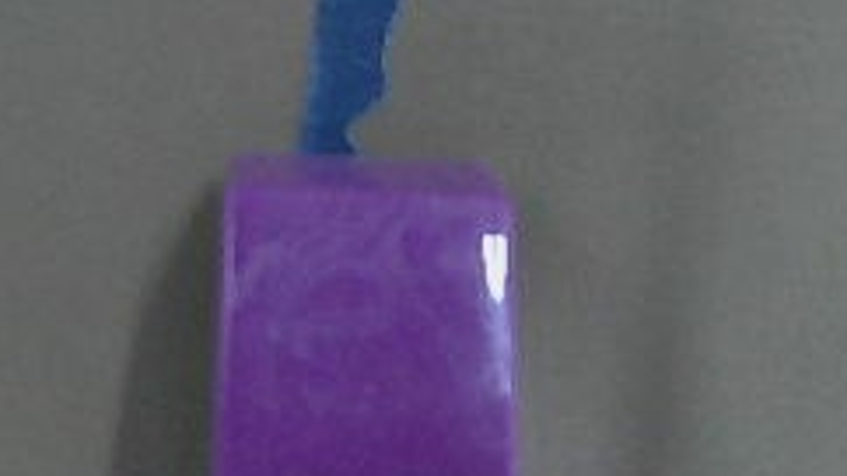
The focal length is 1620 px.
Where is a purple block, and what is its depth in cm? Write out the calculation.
Position in the image: (369, 428)
Opposite edges: (218, 358), (512, 358)
Size in pixels = 512 - 218 = 294 px
Real size ≈ 3.0 cm
Depth = focal length × real size / size in pixels = 1620 × 3.0 / 294 = 16.5 cm
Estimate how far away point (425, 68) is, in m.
0.196
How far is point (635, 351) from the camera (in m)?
0.196
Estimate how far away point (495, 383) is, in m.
0.167
